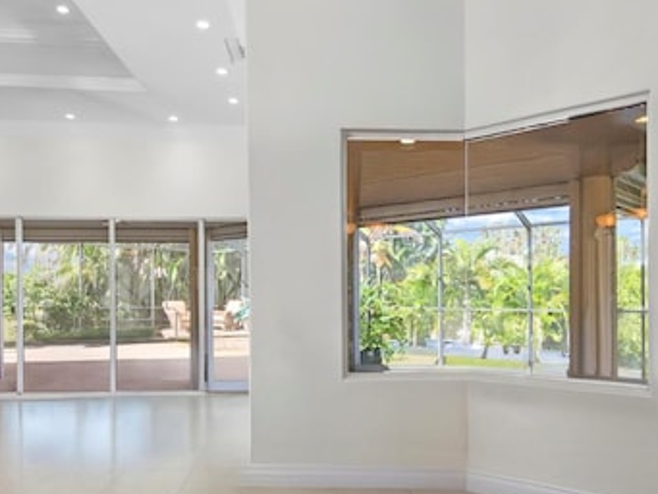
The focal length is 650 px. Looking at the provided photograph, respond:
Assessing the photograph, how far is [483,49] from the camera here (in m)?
4.40

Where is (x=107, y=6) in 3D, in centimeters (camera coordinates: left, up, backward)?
(182, 197, -564)

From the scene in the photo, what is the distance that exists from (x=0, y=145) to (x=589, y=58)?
7.81 meters

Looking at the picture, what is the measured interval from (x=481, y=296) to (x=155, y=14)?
3.67 meters

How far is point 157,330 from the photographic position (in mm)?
9168

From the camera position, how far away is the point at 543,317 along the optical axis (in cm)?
416

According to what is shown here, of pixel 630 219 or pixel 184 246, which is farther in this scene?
pixel 184 246

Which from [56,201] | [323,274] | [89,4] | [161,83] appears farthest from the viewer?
[56,201]

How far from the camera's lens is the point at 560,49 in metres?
4.02

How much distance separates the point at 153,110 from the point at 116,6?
283 cm

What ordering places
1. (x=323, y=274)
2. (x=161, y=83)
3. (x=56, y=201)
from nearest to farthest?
(x=323, y=274) → (x=161, y=83) → (x=56, y=201)

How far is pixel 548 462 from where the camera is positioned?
3847mm

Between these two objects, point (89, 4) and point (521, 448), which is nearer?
point (521, 448)

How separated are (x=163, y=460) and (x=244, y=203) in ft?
14.3

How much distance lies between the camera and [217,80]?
7279 mm

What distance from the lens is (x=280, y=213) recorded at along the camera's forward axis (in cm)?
451

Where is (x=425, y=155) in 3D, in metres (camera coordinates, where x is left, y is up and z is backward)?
(-0.69, 0.64, -4.60)

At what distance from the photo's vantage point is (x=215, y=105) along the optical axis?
815 cm

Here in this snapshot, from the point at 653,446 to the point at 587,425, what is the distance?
1.26ft

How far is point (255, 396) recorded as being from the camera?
443cm

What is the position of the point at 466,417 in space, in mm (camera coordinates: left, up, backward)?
(-943, -1176, -4307)

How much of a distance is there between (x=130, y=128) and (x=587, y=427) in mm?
7259

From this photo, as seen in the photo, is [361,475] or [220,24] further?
[220,24]
